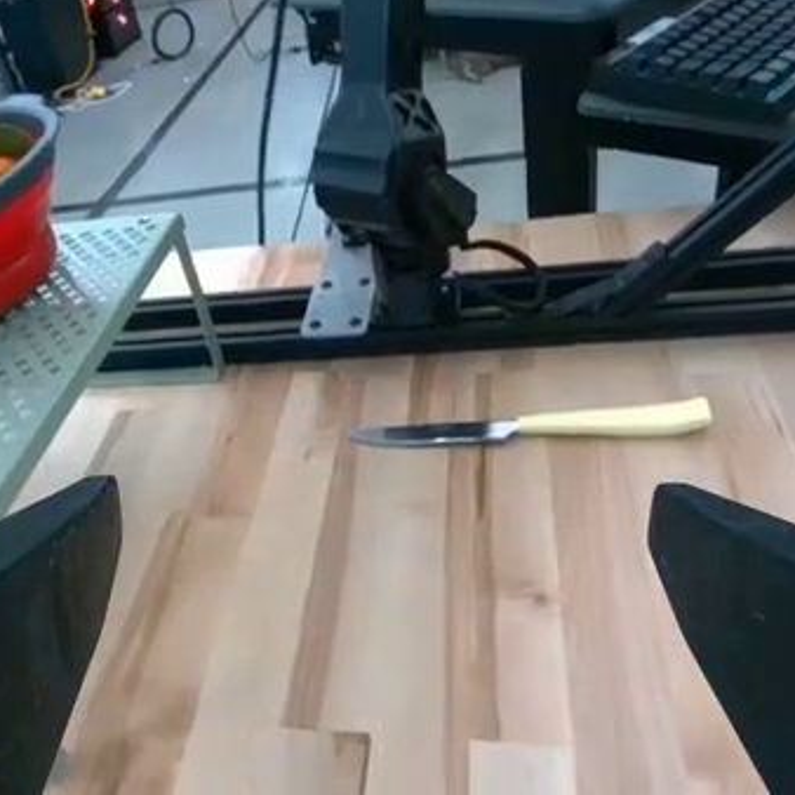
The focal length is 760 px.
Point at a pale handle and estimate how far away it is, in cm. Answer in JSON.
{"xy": [680, 417], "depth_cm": 43.8}
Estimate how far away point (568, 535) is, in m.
0.41
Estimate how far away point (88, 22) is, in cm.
435.8
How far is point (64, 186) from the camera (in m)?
3.30
